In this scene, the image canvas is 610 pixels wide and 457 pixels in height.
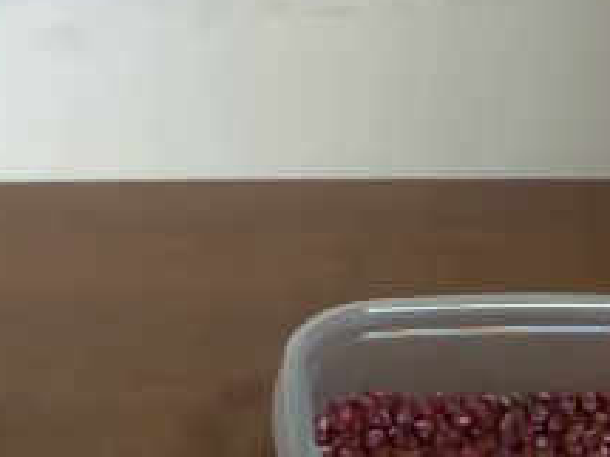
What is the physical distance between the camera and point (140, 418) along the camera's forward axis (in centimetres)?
39.2

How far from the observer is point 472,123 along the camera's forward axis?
0.625m

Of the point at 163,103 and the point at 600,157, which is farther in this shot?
the point at 600,157

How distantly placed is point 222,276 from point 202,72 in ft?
0.512

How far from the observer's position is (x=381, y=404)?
33.1cm

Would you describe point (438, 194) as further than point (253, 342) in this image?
Yes

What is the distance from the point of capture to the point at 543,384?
0.345m

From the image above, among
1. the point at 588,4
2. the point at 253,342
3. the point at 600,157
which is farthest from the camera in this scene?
the point at 600,157

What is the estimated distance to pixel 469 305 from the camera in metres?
0.338

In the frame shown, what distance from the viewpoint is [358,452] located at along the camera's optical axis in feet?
1.007

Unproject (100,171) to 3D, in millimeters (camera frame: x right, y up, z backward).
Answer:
(-137, 37, -622)

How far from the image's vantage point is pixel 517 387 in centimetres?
34.4

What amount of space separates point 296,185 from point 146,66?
125mm

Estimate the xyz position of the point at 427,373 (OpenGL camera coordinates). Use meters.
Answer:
(0.045, -0.054, -0.340)

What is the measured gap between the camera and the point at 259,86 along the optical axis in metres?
0.603

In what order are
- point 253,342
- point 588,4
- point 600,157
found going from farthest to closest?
1. point 600,157
2. point 588,4
3. point 253,342

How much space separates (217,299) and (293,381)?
0.642ft

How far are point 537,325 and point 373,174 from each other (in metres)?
0.308

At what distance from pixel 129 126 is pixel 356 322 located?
0.326 m

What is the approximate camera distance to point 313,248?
1.779ft

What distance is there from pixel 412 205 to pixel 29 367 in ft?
0.904

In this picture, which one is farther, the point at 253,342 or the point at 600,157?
the point at 600,157

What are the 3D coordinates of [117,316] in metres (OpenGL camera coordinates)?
(-0.095, -0.045, -0.467)
